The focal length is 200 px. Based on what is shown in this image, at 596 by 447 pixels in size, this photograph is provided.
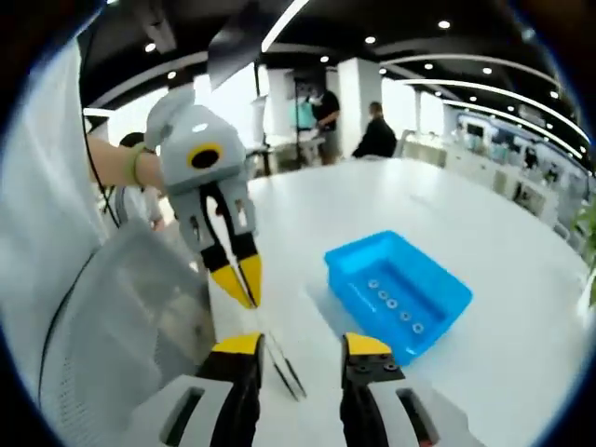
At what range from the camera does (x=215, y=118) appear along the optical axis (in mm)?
118

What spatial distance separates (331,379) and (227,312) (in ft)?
0.524

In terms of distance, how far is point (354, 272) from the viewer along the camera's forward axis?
11.05 inches

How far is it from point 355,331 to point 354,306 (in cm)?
3.1

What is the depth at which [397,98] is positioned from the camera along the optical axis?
333.5cm

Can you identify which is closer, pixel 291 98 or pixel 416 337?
pixel 416 337

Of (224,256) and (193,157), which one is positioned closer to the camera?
(193,157)

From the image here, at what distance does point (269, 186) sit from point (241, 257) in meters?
0.531

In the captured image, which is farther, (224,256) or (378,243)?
(378,243)

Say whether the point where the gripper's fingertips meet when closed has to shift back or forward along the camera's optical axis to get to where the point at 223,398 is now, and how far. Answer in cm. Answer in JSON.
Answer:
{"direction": "back", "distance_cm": 7.7}

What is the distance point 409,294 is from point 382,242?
0.289 ft

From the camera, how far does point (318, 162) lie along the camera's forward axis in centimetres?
246.2

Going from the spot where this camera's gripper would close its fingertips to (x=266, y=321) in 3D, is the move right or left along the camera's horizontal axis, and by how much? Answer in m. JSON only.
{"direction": "left", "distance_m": 0.046}

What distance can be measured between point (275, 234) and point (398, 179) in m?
0.549

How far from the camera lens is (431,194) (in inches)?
21.20

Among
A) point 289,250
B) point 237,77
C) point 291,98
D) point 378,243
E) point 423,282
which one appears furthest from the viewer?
point 237,77

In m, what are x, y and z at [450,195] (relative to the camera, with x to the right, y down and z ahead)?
(0.520, -0.148, 0.529)

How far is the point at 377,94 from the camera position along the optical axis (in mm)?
2883

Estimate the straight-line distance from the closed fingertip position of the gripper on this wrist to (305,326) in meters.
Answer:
0.105

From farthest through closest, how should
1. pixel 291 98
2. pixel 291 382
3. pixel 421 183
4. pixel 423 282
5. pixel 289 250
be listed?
pixel 291 98 > pixel 421 183 > pixel 289 250 > pixel 423 282 > pixel 291 382

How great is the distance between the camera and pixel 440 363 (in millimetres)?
146

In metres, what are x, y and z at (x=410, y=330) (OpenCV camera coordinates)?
(0.132, 0.111, 0.192)

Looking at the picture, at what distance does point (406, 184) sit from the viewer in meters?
0.612

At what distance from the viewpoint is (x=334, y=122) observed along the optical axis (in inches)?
83.64

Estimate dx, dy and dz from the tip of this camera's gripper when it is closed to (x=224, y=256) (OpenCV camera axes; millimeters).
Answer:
(-73, -45, 46)

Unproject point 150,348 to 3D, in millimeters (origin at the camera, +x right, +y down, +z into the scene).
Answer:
(-173, 128, 152)

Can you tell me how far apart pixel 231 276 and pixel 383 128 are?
180.7 centimetres
